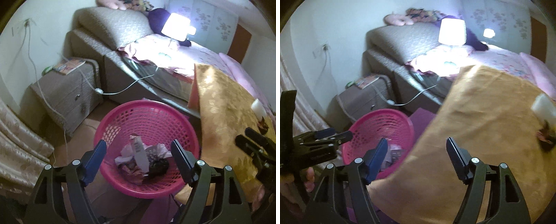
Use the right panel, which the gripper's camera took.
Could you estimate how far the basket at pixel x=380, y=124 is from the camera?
33.7 cm
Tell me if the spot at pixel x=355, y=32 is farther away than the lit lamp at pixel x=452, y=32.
yes
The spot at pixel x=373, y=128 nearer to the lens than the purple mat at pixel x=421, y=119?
yes
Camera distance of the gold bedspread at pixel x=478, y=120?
16.0 cm
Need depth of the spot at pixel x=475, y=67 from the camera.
30.7 cm
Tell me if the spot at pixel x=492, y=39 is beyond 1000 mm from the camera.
yes
